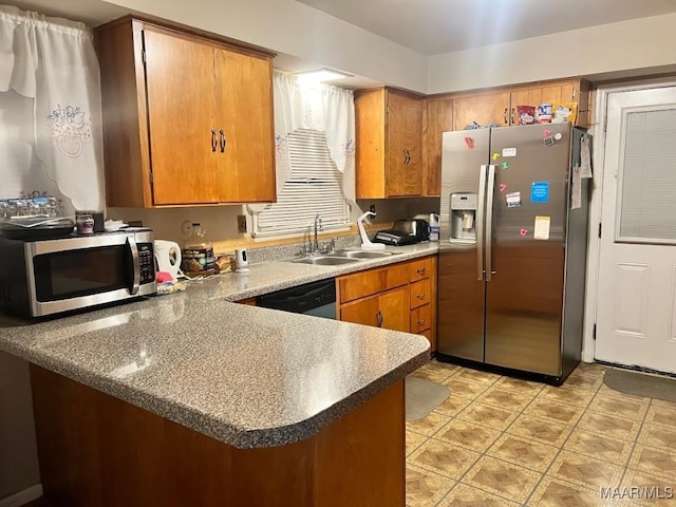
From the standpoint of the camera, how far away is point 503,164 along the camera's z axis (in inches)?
136

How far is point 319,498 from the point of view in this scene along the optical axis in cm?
120

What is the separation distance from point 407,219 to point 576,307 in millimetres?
1560

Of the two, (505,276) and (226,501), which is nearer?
(226,501)

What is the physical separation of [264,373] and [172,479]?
0.55m

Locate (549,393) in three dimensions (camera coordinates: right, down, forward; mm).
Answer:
(1408, 931, 3318)

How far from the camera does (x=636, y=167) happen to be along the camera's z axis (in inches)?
143

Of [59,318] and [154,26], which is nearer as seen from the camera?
[59,318]

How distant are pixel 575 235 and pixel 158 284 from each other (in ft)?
9.12

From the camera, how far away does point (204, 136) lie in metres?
2.47

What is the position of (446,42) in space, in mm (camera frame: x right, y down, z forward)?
(820, -1595, 3777)

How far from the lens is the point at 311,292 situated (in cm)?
277

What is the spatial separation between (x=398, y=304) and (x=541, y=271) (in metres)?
0.99

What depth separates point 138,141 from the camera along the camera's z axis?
2238mm

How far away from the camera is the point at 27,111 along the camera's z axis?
2123 millimetres

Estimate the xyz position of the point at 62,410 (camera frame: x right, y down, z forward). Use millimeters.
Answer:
(-1101, 627, 1996)

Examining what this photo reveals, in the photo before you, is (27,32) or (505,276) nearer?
(27,32)

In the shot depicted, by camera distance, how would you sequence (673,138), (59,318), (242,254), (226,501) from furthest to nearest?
(673,138) → (242,254) → (59,318) → (226,501)

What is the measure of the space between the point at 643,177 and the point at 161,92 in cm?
331

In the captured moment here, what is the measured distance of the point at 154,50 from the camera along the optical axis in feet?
7.39

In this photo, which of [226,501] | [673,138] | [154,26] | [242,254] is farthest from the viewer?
[673,138]

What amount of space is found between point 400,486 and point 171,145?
176 centimetres

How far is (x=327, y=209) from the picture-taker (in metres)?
3.86
